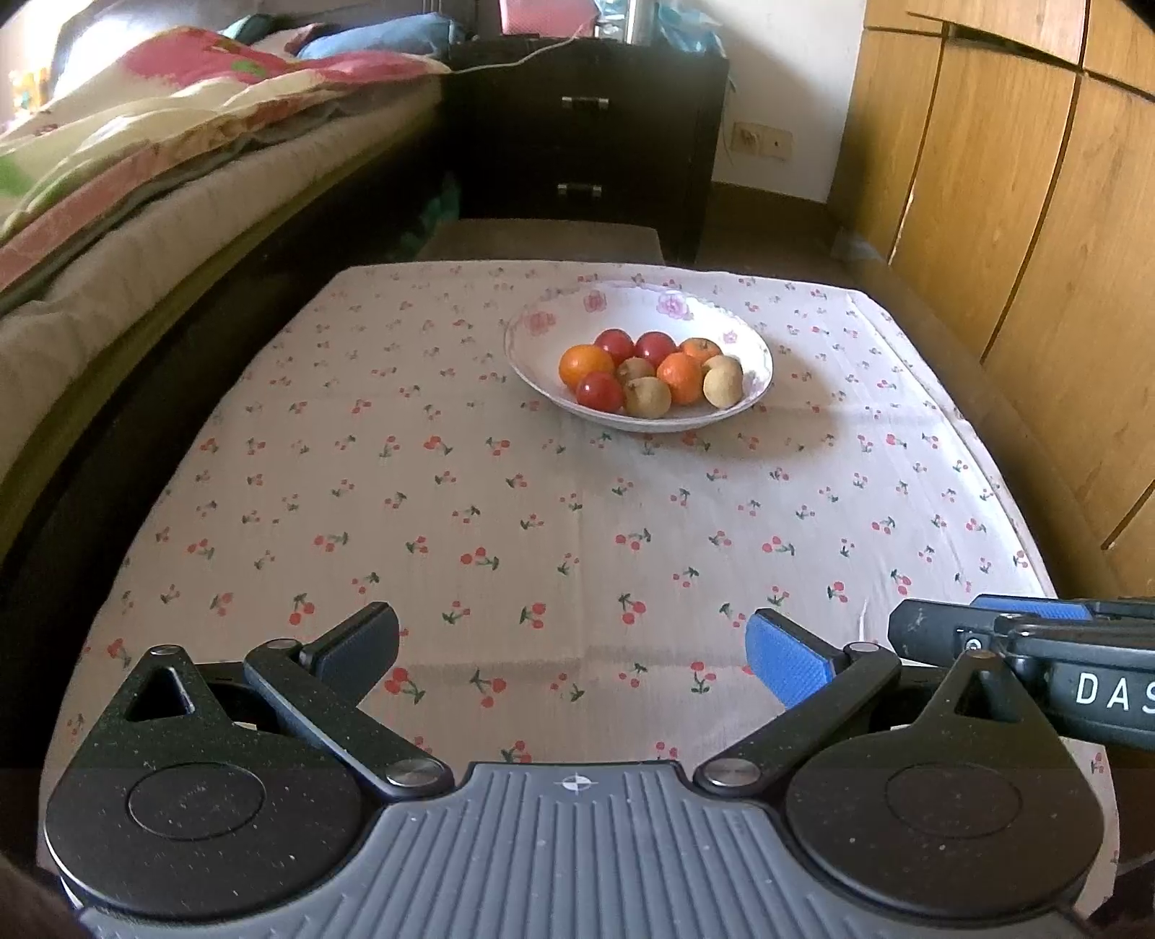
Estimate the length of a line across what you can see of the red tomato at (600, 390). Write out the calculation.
Real size ≈ 2.9 cm
Edges: (578, 385), (624, 397)
Size in the image = √((624 - 578)² + (397 - 385)²) = 48 px
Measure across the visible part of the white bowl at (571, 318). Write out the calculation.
Real size ≈ 18.4 cm
Edges: (504, 334), (770, 380)
Size in the image = √((770 - 504)² + (380 - 334)²) = 270 px
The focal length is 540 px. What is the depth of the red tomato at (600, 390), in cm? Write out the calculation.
Depth = focal length × real size / size in the image = 540 × 2.9 / 48 = 32.6 cm
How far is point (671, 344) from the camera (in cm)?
36.6
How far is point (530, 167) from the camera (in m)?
0.998
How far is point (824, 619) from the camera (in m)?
0.254
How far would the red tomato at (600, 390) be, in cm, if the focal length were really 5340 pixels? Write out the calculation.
Depth = focal length × real size / size in the image = 5340 × 2.9 / 48 = 322.6 cm
